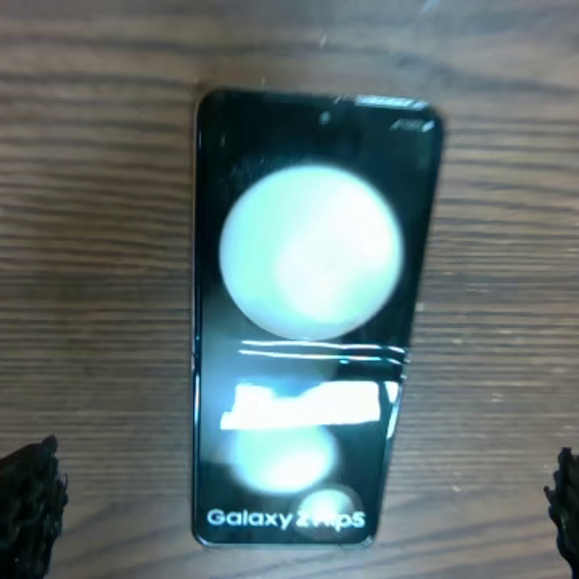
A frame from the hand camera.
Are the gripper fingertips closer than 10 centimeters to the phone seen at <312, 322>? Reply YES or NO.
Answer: YES.
